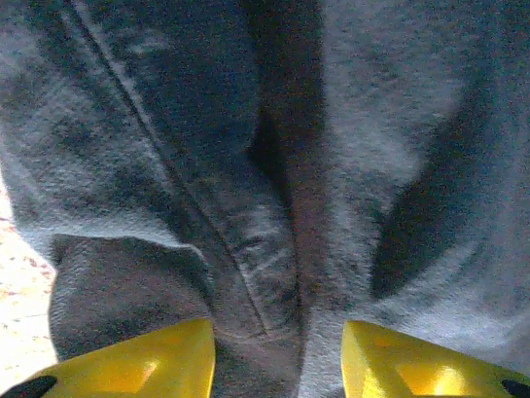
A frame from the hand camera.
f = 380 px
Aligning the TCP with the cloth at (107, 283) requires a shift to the left.
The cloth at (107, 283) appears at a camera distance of 8.9 cm.
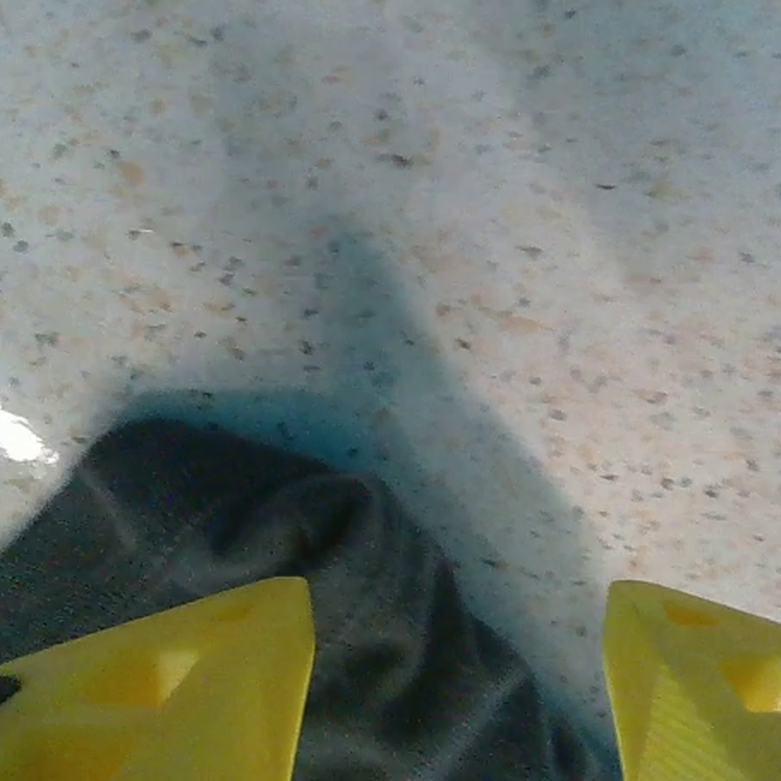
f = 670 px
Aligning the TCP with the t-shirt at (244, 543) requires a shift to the left.
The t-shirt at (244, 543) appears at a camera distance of 11.0 cm.
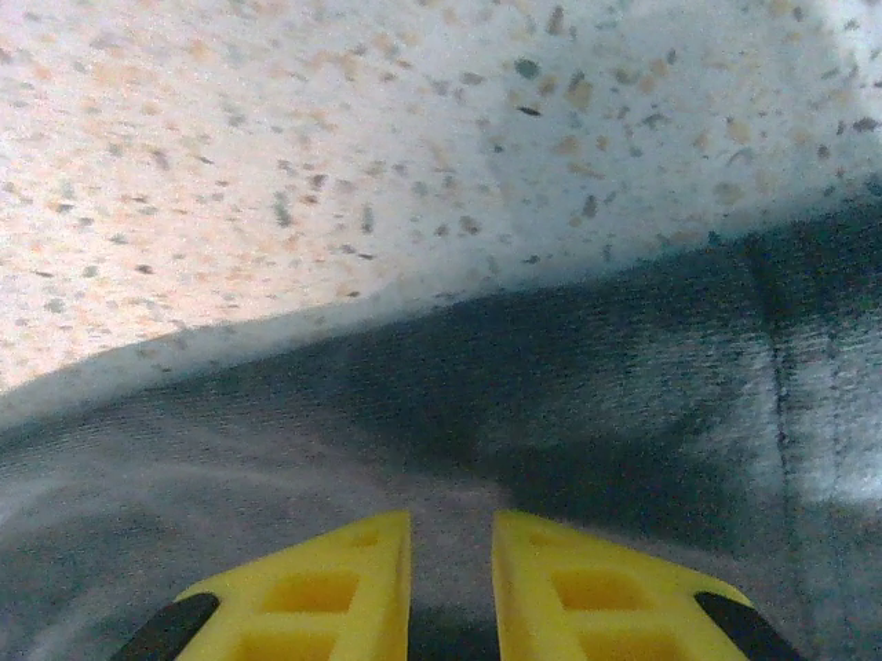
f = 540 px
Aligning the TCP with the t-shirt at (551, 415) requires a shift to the right.
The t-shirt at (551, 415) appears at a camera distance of 8.9 cm.
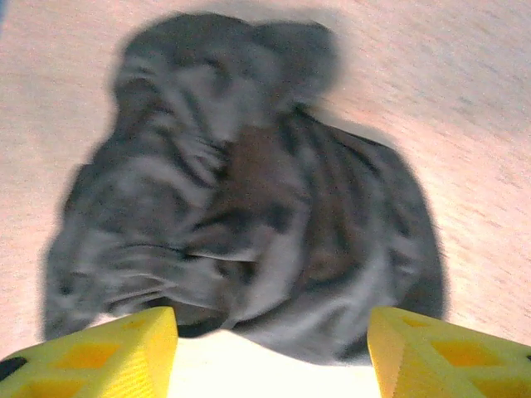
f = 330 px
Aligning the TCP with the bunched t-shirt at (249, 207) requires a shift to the left.
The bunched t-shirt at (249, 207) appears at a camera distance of 25.0 cm.
